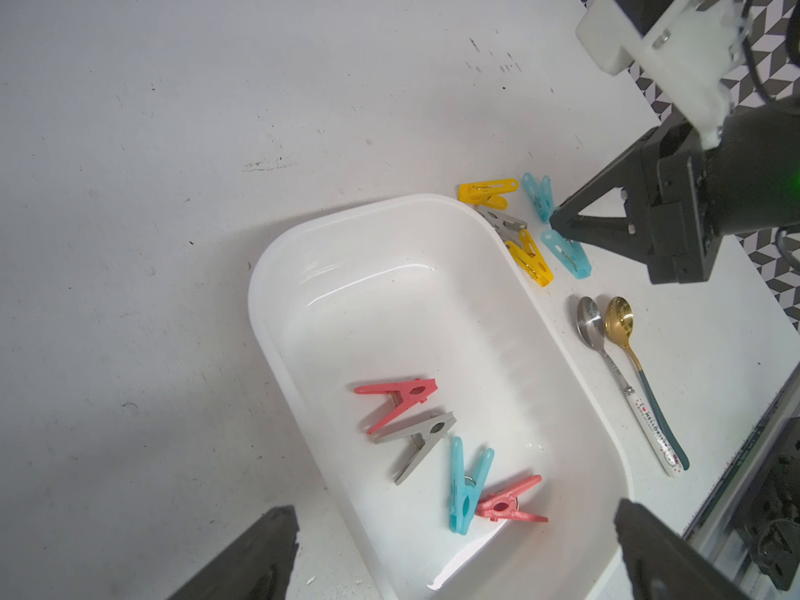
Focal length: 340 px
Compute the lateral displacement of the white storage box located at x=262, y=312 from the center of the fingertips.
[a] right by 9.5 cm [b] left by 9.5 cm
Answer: b
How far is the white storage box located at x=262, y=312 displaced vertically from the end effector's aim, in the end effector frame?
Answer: Up by 0.6 cm.
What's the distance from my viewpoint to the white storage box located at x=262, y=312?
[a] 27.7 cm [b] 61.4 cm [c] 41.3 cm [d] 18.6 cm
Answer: d
